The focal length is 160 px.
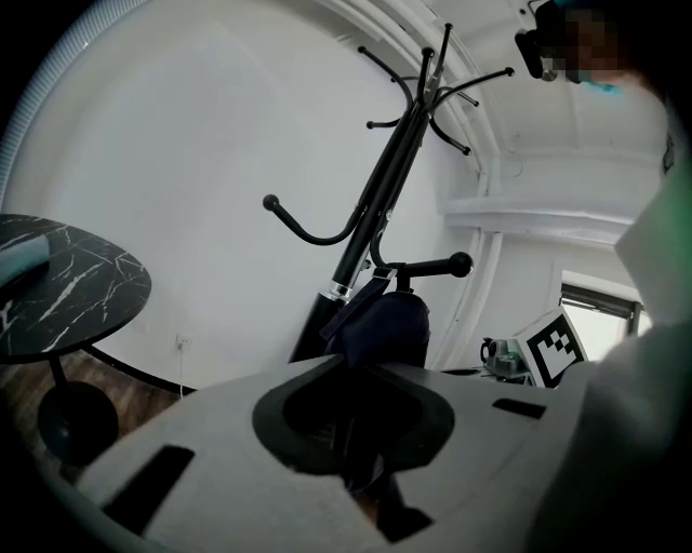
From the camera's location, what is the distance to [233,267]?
2.157ft

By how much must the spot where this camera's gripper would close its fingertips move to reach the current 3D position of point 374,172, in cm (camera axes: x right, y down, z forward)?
(3.4, -20.9, 10.9)

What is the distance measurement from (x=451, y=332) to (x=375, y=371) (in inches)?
58.29

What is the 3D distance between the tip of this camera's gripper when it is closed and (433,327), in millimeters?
1500

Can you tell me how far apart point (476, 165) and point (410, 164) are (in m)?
2.083

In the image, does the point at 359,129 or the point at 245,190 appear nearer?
the point at 245,190

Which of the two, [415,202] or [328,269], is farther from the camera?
[415,202]

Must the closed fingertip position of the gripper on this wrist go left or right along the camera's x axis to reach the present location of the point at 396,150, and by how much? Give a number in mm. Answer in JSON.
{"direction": "right", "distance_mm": 69}

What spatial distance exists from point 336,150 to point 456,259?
3.169 feet

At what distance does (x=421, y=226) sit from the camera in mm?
1295

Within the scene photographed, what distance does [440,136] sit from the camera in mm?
251

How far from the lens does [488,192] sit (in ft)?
4.182

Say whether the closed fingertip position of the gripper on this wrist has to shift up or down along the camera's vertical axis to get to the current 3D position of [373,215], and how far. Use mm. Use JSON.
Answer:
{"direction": "up", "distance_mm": 133}

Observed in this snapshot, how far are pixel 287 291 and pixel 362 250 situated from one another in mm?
690

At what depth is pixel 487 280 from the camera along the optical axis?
113.1cm

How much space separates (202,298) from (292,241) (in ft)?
1.677

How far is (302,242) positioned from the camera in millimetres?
801

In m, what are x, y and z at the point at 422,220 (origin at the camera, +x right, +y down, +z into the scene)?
(0.648, -0.473, 1.291)

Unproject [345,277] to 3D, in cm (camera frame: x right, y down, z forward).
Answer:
(-0.2, 0.2, 21.5)

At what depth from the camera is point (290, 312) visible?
0.839m

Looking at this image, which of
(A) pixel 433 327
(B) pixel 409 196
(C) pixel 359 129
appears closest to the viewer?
(C) pixel 359 129

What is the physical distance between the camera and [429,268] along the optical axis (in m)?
0.137

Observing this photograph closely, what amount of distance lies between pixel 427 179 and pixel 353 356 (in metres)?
1.600

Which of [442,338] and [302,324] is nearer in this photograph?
[302,324]

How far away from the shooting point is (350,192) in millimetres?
882

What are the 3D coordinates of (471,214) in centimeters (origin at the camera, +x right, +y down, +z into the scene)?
(116.6, -57.4, 124.9)

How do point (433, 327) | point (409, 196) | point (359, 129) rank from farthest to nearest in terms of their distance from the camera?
point (433, 327), point (409, 196), point (359, 129)
